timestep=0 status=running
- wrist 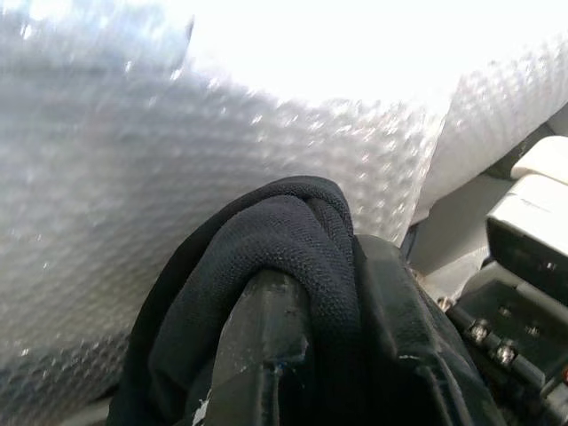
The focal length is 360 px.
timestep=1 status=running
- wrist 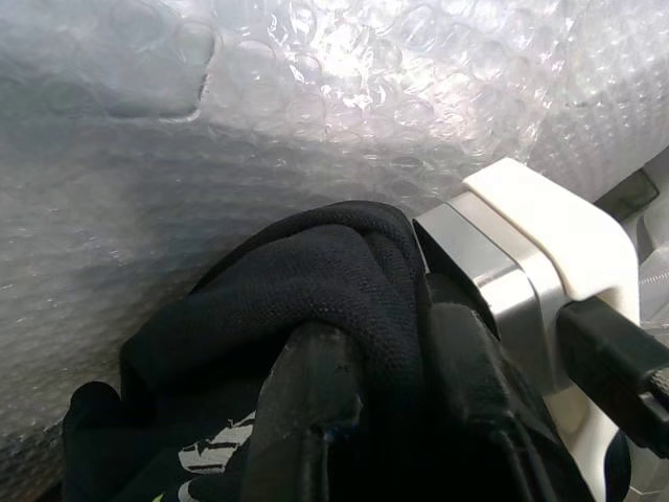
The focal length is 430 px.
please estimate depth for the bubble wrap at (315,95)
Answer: 4.2 inches.
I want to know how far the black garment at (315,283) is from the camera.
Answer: 3.0 inches.
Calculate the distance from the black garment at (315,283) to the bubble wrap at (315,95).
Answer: 2.1 inches.
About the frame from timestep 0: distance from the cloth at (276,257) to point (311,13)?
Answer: 2.7 inches.
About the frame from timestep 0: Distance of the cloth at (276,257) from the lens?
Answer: 2.8 inches.
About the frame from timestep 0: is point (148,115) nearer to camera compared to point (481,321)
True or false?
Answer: True.
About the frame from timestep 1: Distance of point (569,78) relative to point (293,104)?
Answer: 3.9 inches.
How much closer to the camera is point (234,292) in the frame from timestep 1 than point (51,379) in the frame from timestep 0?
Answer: 3.5 inches.
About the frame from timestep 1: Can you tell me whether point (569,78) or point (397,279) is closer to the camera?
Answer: Point (397,279).
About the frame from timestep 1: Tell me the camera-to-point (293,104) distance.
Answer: 4.2 inches.
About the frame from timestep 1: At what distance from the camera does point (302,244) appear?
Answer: 3.5 inches.
